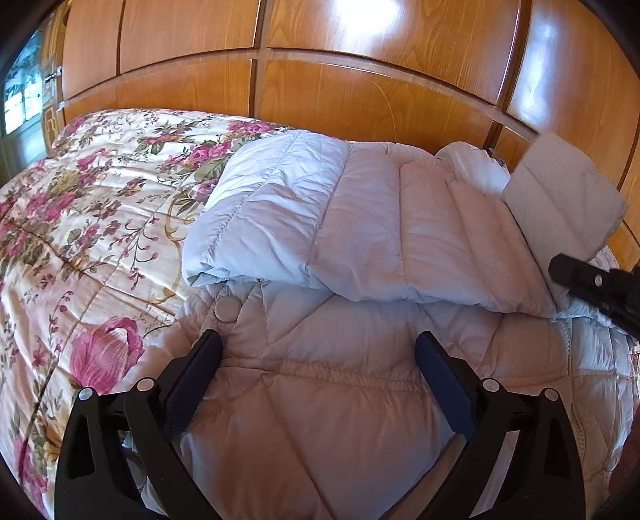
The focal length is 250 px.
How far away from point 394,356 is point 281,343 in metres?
0.049

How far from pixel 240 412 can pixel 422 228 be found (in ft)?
0.425

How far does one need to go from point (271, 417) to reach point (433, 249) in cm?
11.0

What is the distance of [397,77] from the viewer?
270 millimetres

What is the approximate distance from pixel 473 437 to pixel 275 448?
66mm

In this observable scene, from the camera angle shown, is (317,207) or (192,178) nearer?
(317,207)

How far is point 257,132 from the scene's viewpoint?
0.294m

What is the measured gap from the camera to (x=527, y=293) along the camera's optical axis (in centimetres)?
10.7

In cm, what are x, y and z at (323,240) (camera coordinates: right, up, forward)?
(0.1, 1.3, 11.8)

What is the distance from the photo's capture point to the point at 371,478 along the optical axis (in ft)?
0.213

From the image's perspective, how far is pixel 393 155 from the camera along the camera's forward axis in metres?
0.221

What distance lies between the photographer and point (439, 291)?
10.4cm

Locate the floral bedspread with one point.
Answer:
(79, 208)

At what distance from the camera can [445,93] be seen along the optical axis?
267 millimetres

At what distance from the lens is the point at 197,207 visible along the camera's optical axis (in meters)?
0.187

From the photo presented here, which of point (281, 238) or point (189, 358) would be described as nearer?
point (189, 358)

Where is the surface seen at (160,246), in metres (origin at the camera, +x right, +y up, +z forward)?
(-0.116, 0.016, 0.152)

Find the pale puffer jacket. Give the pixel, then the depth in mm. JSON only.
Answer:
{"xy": [320, 399], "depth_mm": 86}

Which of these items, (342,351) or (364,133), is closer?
(342,351)
